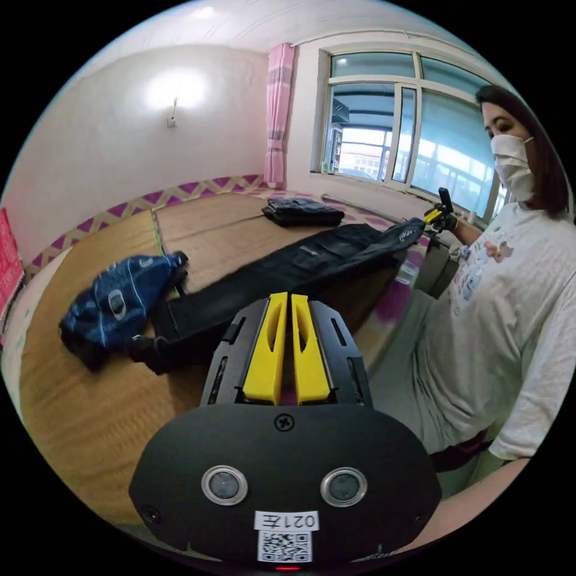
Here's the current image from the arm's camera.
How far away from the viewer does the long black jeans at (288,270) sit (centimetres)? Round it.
Roughly 56 cm.
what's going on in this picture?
a masked person holding a gripper is beside a mat-covered platform with dark clothes laid out on it, seen past a black gripper with yellow jaws.
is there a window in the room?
yes, there is
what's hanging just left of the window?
a pink curtain
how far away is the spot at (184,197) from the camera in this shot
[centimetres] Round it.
The camera is 171 cm from the spot at (184,197).
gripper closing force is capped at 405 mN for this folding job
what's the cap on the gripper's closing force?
the closing force is capped at 405 mN.
